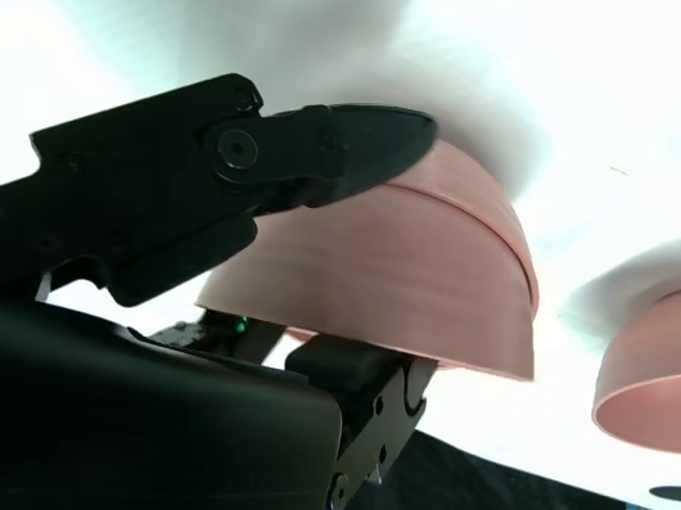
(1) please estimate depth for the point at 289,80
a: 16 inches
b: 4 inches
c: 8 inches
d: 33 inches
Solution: c: 8 inches
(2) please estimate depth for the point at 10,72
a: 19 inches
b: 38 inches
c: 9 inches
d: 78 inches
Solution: c: 9 inches
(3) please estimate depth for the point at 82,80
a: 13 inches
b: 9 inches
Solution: b: 9 inches
